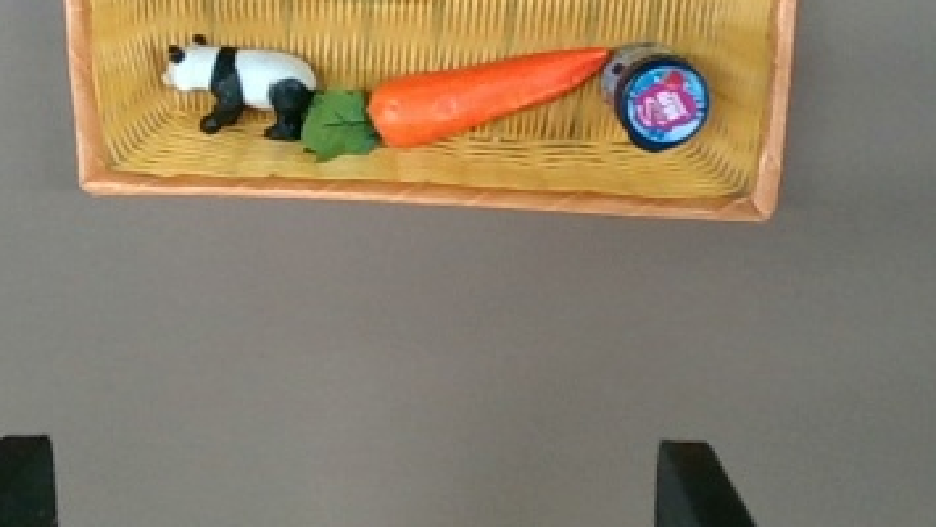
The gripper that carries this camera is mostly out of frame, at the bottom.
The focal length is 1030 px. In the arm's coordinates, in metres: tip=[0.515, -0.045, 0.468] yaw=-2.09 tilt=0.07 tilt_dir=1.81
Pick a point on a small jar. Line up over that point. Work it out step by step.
Small jar: at (655, 90)
Going straight down, the gripper lands at: (439, 121)
Gap right in the image: about 0.115 m
Gap up in the image: about 0.022 m
Image right, in the arm's axes = (cos(yaw), sin(yaw)) = (cos(-2.09), sin(-2.09)) = (-0.496, -0.868)
Image up, in the arm's axes = (-sin(yaw), cos(yaw)) = (0.868, -0.496)
Move = gap right * image right + gap up * image up = 0.115 * (-0.496, -0.868) + 0.022 * (0.868, -0.496) = (-0.038, -0.111) m
New position = tip + move = (0.515, -0.045) + (-0.038, -0.111) = (0.477, -0.156) m
Length of the move = sqrt((-0.038)^2 + (-0.111)^2) = 0.117 m
Lined up before the move (within 0.02 m)? 0.117 >= 0.02, so no
